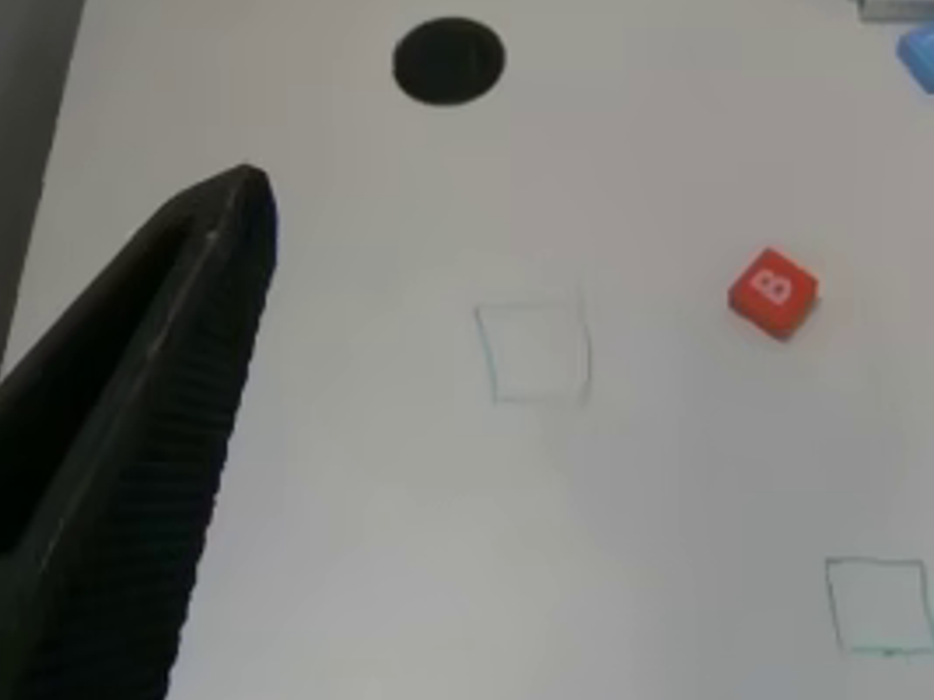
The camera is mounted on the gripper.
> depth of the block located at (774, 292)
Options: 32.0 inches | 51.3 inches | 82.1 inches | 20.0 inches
20.0 inches
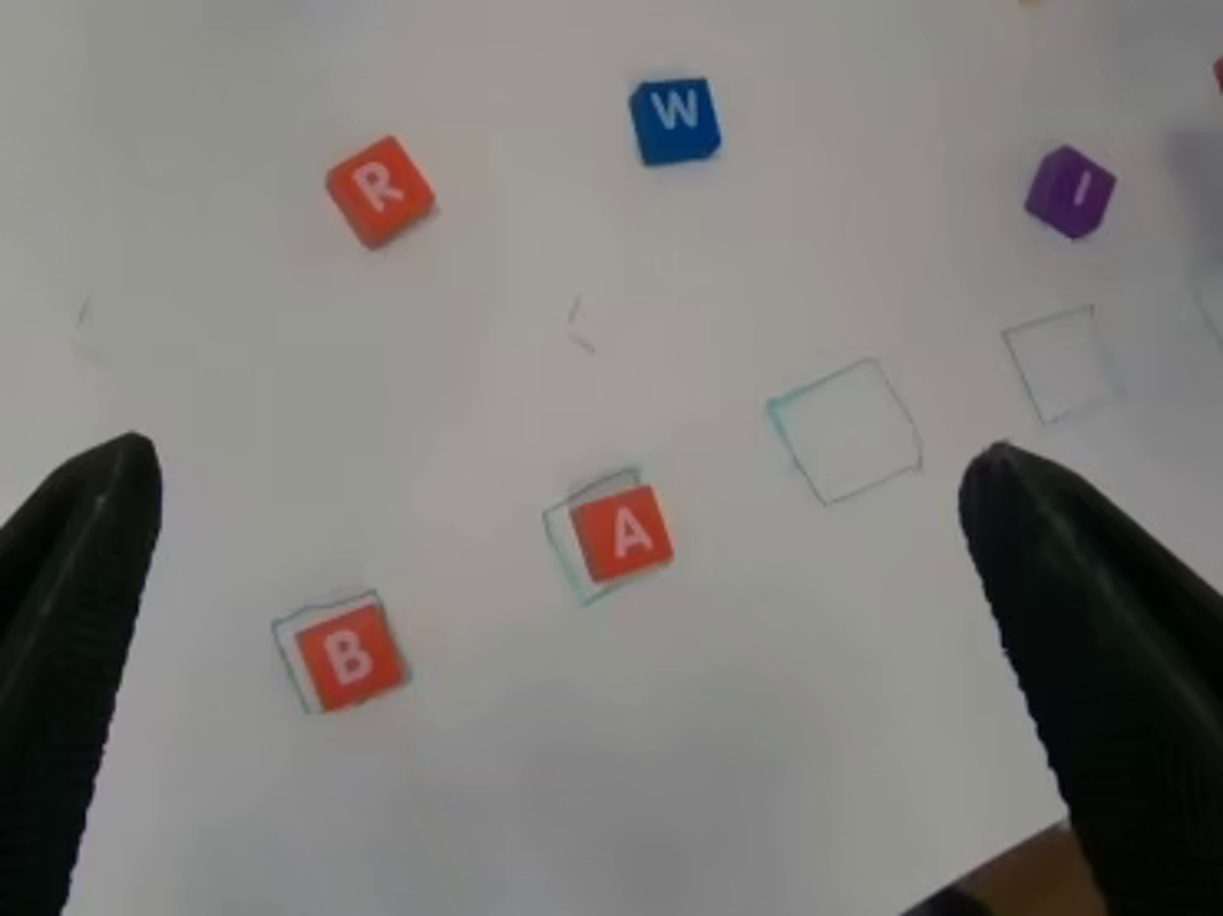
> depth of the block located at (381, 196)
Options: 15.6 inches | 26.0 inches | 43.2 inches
15.6 inches
